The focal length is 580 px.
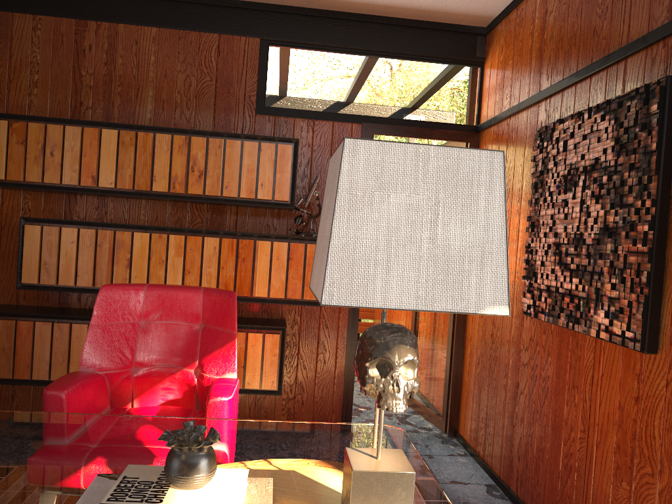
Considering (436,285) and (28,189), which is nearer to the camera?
(436,285)

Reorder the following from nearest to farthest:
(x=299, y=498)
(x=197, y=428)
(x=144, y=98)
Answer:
(x=197, y=428) < (x=299, y=498) < (x=144, y=98)

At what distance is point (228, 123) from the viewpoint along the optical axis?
11.5 ft

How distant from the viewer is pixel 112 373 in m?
2.28

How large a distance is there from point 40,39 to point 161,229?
53.2 inches

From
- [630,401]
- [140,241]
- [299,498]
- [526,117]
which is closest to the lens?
[299,498]

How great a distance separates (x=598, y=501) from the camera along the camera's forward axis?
211 cm

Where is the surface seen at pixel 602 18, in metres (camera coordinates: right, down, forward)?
(1.05, -0.93, 2.30)

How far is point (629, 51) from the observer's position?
81.6 inches

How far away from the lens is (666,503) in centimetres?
176

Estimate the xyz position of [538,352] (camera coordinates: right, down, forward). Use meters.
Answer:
(0.92, 0.46, 2.66)

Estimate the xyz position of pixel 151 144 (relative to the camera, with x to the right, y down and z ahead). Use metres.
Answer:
(-0.99, -0.58, 3.14)

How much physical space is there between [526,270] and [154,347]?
169cm

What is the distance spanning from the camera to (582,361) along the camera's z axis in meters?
2.28

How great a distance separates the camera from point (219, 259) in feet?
10.6

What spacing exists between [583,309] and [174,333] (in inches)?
64.5

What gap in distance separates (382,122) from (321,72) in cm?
48

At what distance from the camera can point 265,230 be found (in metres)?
3.54

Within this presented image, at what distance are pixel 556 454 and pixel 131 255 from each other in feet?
7.61

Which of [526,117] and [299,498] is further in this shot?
[526,117]

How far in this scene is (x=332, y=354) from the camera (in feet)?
11.8

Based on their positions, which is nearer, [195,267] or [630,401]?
[630,401]

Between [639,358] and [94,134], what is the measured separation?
2.77 meters
